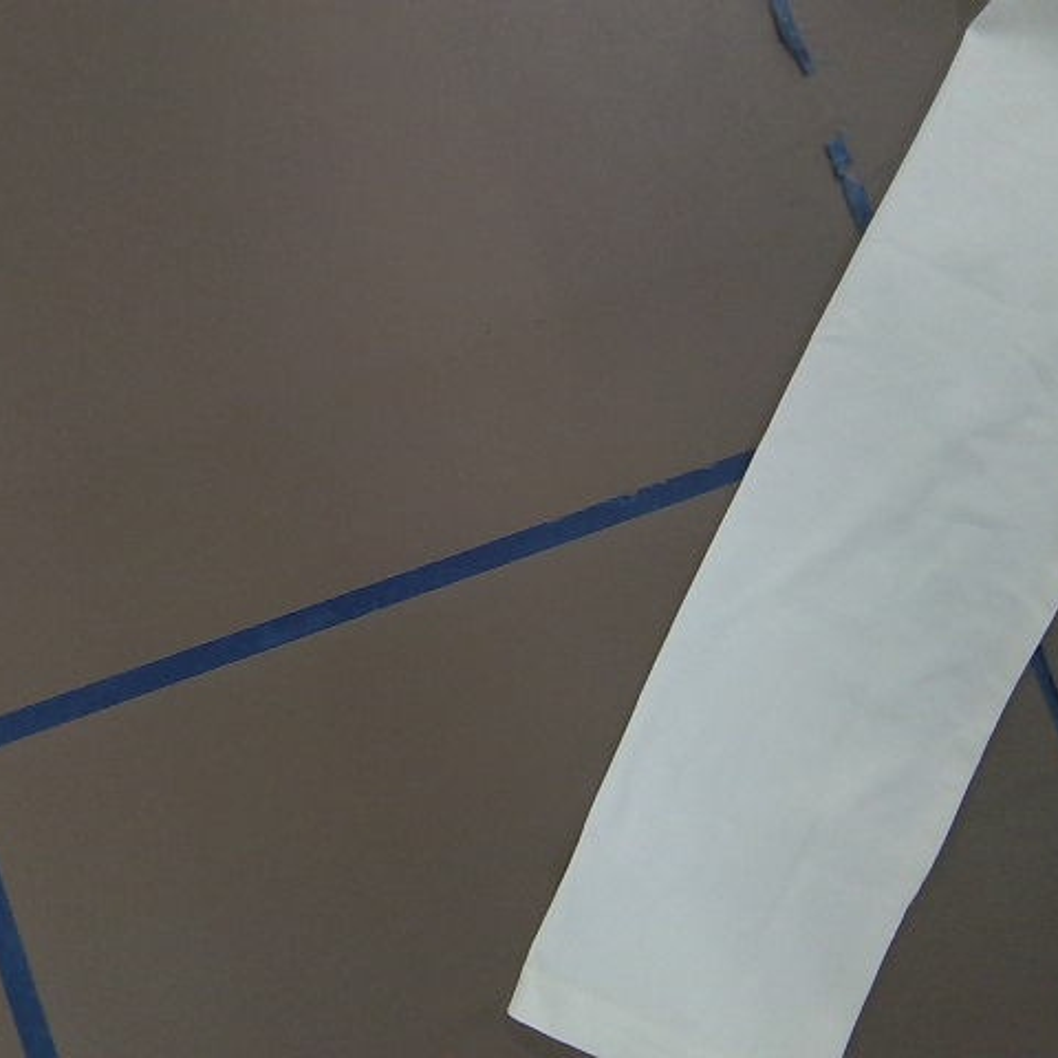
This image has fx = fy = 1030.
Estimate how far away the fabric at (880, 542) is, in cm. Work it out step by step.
Actual size ≈ 13.1 cm
Edges: (747, 477), (1046, 623)
Size in pixels = √((1046 − 747)² + (623 − 477)²) = 333 px
Distance from the camera = focal length × actual size / size in pixels = 1030 × 13.1 / 333 = 40.5 cm
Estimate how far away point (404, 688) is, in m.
0.37
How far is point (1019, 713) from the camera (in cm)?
39.2
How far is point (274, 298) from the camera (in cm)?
38.2
